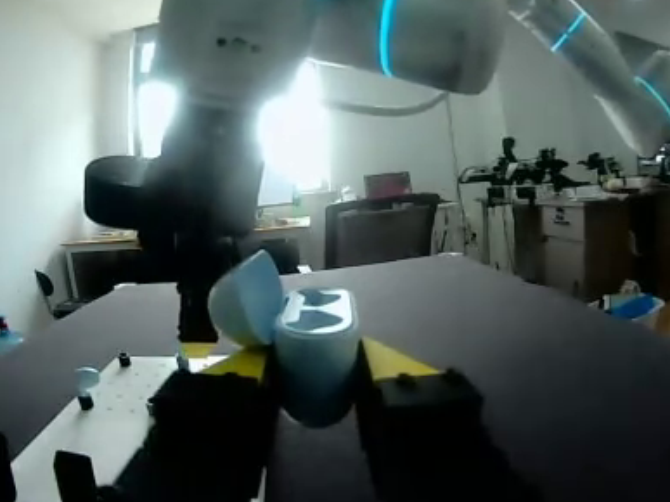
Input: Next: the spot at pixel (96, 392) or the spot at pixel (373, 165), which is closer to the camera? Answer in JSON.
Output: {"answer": "spot at pixel (96, 392)"}
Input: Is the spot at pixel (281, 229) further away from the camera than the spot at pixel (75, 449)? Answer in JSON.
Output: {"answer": true}
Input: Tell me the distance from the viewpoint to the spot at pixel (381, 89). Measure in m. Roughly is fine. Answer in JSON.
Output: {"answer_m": 2.7}
